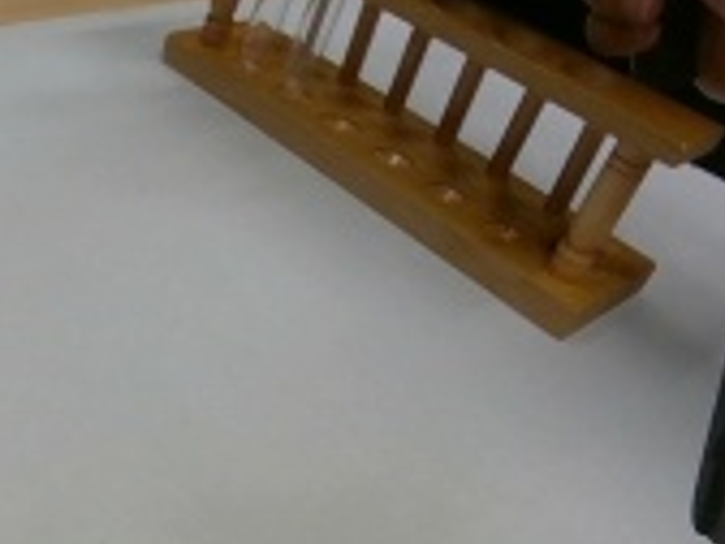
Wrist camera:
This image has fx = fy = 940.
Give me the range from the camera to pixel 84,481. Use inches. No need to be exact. 10
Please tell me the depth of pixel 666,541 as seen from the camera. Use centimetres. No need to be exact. 31
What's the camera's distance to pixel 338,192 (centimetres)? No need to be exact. 42
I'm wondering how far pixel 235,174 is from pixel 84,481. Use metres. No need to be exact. 0.19
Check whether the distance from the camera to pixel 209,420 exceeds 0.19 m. yes
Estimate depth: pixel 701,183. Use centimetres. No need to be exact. 54
